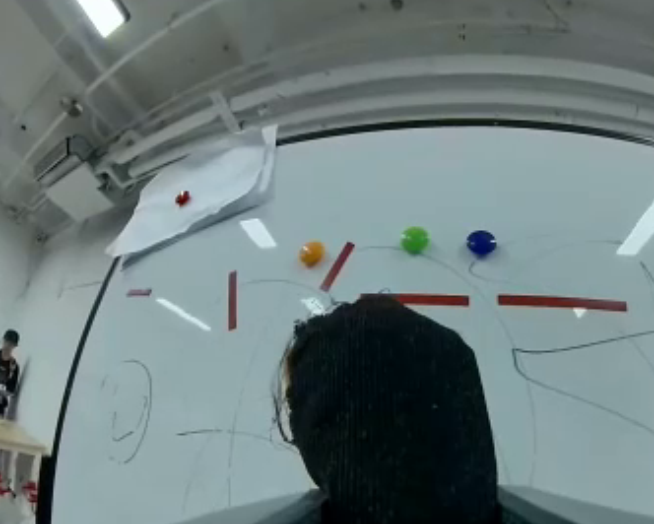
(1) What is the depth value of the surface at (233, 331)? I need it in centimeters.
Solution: Maybe 32.9 cm.
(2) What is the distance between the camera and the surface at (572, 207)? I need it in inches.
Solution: The depth is 10.8 in.
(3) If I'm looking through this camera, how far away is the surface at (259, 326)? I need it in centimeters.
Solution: Somewhere near 32.1 cm.
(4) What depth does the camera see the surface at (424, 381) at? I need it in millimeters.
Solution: Approximately 84 mm.
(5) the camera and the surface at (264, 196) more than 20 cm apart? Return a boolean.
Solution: true
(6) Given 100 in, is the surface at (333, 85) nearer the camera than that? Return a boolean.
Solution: true
